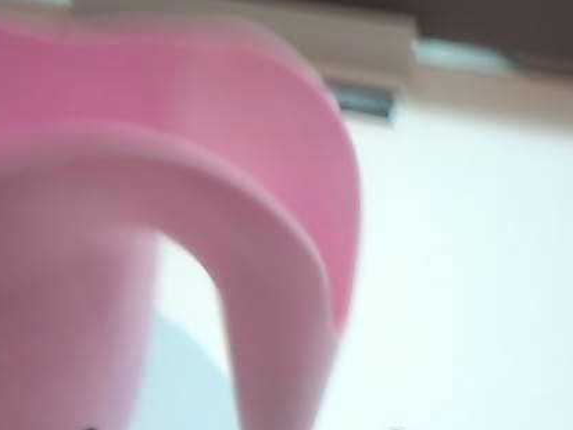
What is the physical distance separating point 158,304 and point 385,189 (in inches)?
7.37

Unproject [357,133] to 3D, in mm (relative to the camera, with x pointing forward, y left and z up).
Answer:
(519, -59, 67)

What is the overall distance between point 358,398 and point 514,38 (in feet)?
1.39

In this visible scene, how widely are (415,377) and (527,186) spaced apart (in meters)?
0.21

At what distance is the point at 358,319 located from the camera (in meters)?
0.36

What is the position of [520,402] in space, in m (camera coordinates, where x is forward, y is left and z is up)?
(0.315, -0.117, -0.094)

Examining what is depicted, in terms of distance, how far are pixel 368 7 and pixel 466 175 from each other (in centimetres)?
23.0

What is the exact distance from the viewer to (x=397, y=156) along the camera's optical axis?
1.618 ft

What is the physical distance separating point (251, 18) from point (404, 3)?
0.15m

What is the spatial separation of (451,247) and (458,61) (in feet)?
0.97

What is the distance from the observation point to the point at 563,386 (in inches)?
12.75

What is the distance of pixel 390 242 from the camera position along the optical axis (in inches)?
16.19

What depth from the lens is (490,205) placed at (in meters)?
0.45

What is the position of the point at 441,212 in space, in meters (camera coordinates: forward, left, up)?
(0.437, -0.109, 0.001)

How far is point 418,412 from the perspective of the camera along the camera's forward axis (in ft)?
1.01

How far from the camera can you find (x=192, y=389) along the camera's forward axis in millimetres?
316

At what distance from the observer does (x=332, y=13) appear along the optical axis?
23.88 inches

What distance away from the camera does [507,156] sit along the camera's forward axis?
498 mm

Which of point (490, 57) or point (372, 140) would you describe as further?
point (490, 57)
